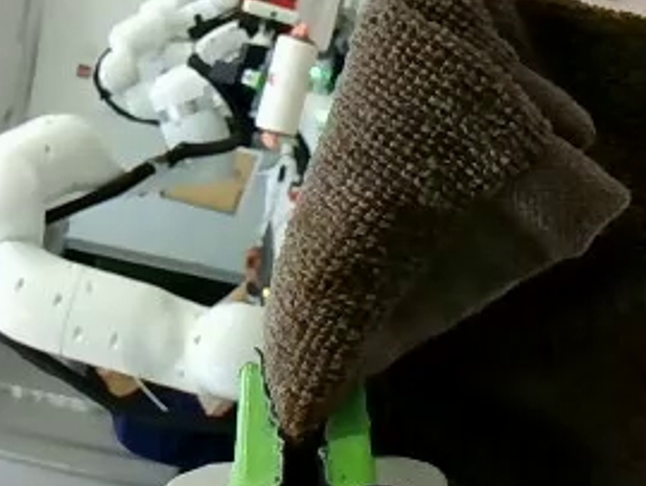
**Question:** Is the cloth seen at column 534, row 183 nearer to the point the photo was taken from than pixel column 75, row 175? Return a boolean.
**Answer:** true

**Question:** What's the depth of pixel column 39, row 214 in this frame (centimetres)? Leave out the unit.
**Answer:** 107.3

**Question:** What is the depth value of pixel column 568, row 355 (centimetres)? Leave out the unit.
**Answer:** 14.5

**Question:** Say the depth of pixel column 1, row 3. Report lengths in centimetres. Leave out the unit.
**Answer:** 497.2

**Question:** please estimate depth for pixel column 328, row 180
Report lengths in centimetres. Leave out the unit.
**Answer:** 11.7

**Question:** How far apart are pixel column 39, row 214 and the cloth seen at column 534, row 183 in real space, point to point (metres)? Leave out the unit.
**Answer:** 1.034

